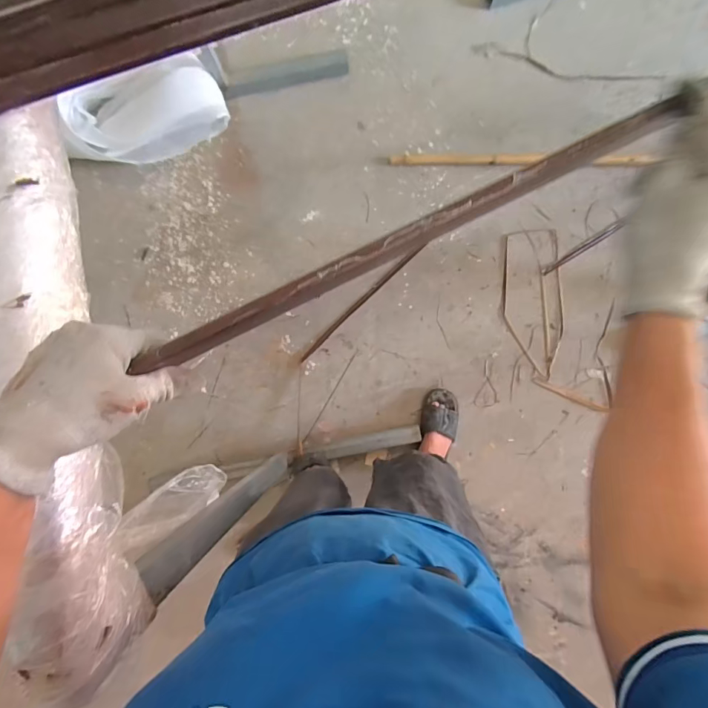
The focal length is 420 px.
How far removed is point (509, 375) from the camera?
1.231 metres

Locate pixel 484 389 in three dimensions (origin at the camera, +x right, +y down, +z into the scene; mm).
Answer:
(387, 107, 1240)

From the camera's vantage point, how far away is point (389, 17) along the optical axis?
130.1 centimetres

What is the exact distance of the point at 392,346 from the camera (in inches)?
49.88

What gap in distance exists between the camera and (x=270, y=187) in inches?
49.56

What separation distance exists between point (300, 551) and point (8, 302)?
1.084 feet

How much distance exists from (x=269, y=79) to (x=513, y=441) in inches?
51.61

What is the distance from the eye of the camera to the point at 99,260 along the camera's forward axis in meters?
1.402

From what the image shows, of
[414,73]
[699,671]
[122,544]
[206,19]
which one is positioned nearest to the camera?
[699,671]

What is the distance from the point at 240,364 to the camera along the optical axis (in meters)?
1.267

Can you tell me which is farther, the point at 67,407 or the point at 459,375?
the point at 459,375

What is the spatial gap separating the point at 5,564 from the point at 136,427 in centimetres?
111.0

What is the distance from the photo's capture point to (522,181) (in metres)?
0.291

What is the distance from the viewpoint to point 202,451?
1.248 meters

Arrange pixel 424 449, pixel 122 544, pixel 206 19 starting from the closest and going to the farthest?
1. pixel 206 19
2. pixel 122 544
3. pixel 424 449

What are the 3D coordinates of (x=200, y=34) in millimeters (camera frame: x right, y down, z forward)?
(-134, -278, 363)

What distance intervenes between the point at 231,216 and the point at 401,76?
0.682 meters

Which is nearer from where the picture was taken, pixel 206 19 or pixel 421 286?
pixel 206 19

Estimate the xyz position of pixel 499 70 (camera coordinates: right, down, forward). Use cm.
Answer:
(44.4, -86.7, 127.9)

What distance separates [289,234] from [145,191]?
0.472 metres

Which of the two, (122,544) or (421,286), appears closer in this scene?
(122,544)

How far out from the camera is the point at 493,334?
4.105ft

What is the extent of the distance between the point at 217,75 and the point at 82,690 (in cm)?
141.3
